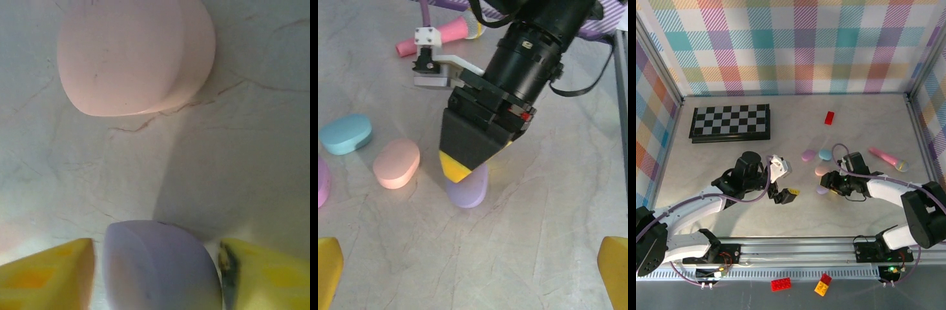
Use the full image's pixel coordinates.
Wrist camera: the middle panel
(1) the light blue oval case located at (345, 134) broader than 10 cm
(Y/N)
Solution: N.
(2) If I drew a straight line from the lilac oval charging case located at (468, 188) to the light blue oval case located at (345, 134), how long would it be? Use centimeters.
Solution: 15.6
